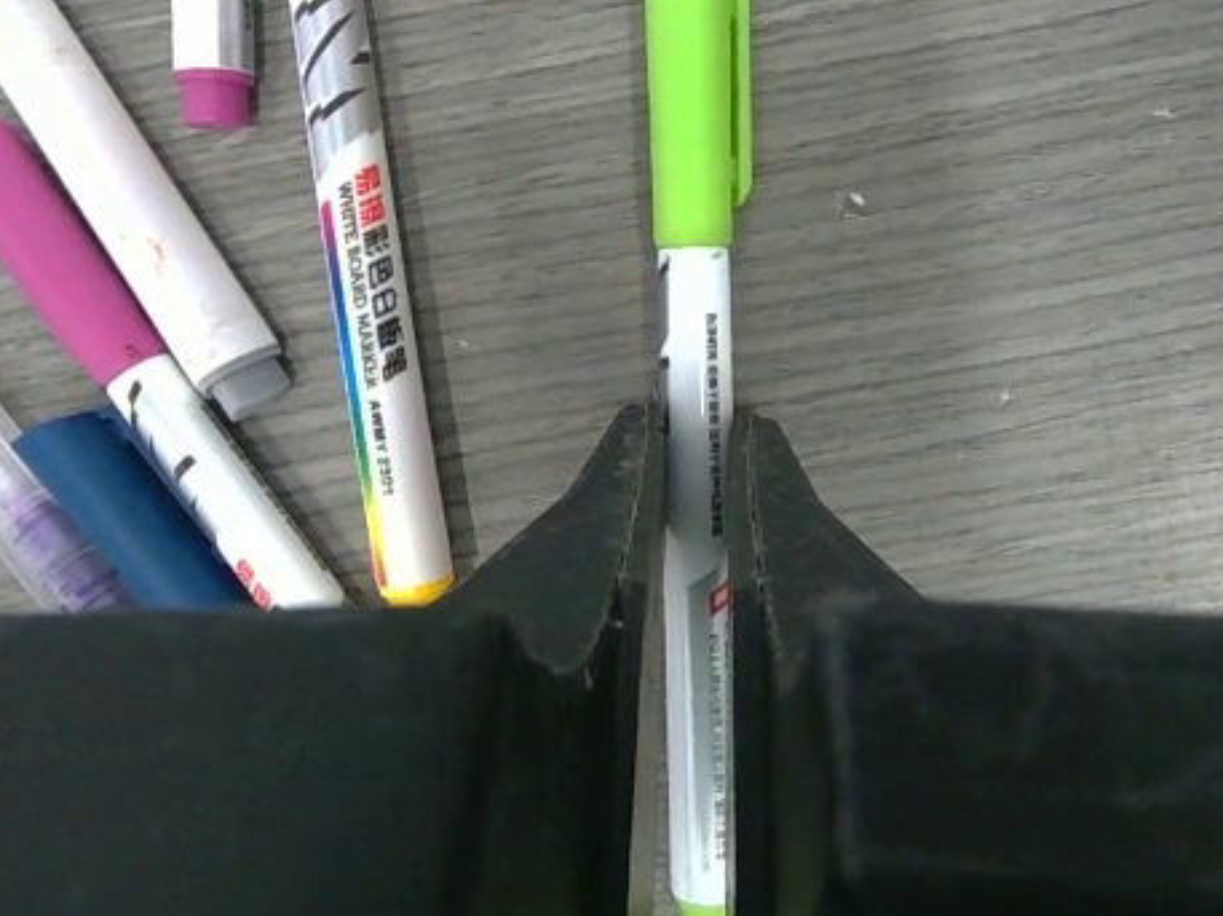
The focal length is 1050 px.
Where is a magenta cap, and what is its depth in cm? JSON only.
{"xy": [12, 194], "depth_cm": 15.0}
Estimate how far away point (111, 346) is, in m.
0.150
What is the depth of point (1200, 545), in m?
0.150
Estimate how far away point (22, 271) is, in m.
0.152
